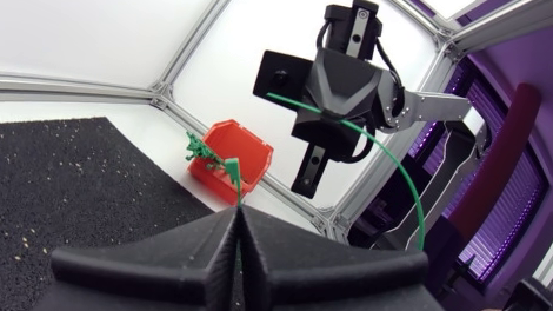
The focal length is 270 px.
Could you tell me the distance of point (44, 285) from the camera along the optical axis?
5.46 inches

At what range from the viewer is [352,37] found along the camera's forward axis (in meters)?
0.180

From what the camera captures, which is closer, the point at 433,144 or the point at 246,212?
the point at 246,212

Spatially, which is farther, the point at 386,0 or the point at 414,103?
the point at 386,0

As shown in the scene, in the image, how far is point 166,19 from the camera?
0.631m

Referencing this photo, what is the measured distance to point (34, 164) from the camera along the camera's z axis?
0.228m

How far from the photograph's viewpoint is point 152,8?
0.549m

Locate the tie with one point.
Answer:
(413, 184)

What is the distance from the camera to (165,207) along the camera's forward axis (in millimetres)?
374

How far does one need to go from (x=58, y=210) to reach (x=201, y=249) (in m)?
0.273

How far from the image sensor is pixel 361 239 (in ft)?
4.398

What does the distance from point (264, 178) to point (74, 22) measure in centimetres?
67.1

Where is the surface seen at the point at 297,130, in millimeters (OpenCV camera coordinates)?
(15, -18, 194)

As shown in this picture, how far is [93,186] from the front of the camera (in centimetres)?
29.1

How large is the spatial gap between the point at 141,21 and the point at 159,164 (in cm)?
37.2

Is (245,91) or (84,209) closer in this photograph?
(84,209)

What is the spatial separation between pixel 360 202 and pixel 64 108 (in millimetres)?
833

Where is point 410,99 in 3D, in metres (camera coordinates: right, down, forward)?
(0.163, -0.064, 0.289)
